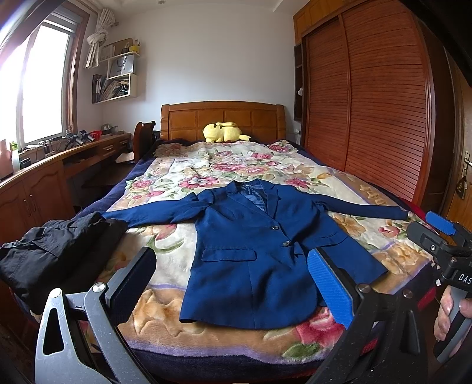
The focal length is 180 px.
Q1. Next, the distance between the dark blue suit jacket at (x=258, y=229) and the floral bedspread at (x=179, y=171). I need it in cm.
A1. 73.3 cm

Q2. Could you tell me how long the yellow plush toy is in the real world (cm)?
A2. 36.6 cm

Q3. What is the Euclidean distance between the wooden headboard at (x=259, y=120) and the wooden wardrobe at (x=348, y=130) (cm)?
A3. 108.3 cm

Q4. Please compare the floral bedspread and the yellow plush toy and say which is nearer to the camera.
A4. the floral bedspread

